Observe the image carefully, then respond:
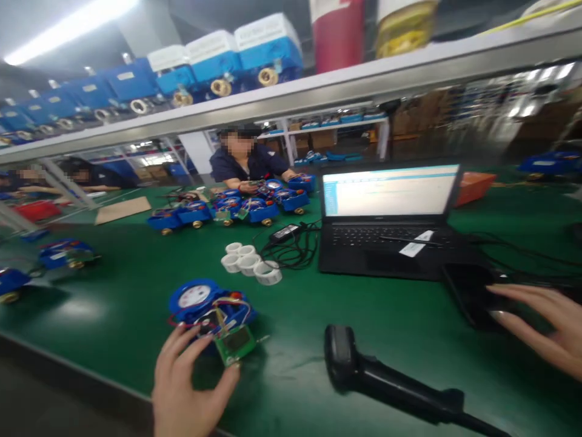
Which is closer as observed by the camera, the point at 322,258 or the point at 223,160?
the point at 322,258

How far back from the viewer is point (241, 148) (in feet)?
3.33

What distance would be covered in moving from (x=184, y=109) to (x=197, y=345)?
535 millimetres

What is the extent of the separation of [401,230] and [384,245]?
0.10 m

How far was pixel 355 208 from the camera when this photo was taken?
23.30 inches

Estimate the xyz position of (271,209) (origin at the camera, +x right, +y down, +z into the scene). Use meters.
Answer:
(-0.069, -0.042, 0.672)

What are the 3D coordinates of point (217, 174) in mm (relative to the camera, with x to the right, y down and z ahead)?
(-423, -336, 1061)

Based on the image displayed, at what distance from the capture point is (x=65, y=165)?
1.40 meters

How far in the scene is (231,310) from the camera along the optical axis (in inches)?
11.99

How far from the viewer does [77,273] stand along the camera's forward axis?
585 mm

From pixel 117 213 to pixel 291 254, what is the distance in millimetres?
1173

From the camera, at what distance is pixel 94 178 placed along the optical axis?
5.185 ft

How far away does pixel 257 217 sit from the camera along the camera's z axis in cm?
64.2

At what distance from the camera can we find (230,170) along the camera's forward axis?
3.425 feet

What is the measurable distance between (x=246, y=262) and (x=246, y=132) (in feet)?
2.76

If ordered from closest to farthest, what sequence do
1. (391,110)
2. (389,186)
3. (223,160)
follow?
1. (391,110)
2. (389,186)
3. (223,160)

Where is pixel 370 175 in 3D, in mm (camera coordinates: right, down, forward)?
(213, -152, 524)

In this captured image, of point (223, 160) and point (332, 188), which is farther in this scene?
point (223, 160)

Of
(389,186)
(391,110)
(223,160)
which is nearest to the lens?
(391,110)

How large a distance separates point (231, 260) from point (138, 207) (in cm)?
104.5

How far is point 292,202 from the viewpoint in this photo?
27.35 inches

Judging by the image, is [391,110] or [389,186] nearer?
[391,110]

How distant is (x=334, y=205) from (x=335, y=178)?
0.10m
